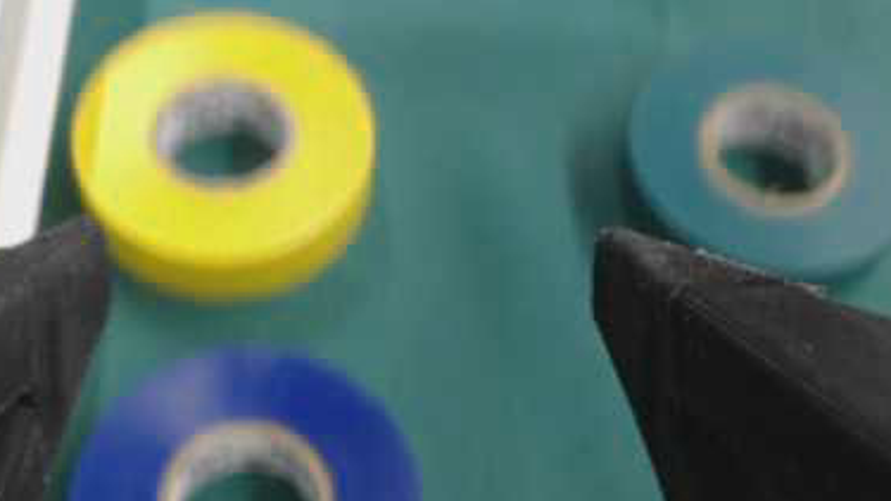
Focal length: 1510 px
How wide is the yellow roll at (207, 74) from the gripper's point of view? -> Approx. 73 mm
